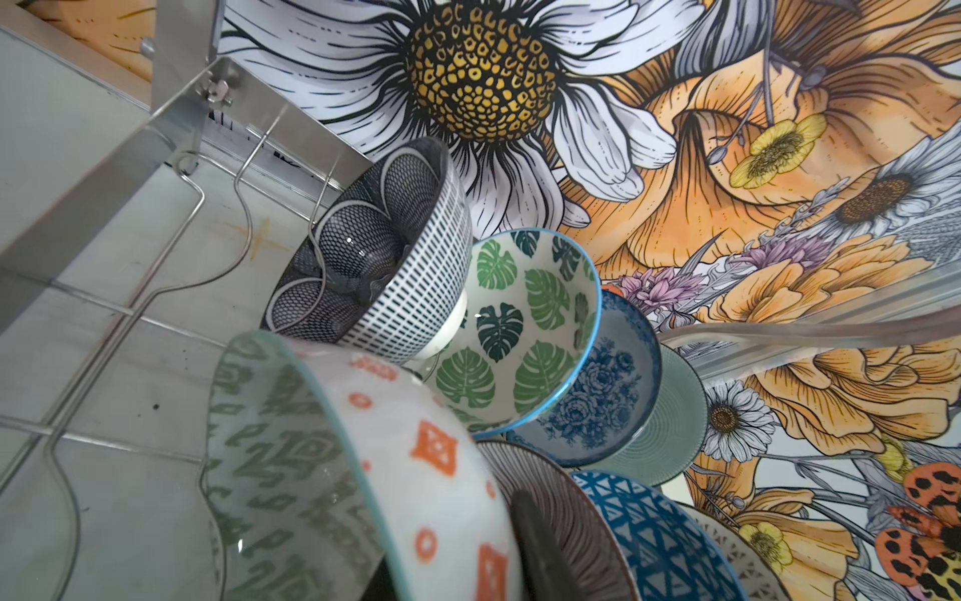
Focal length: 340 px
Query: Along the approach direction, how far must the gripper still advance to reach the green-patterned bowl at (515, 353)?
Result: About 122 millimetres.
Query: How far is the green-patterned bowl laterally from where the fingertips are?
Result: 31 millimetres right.
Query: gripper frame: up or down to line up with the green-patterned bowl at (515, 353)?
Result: Down.
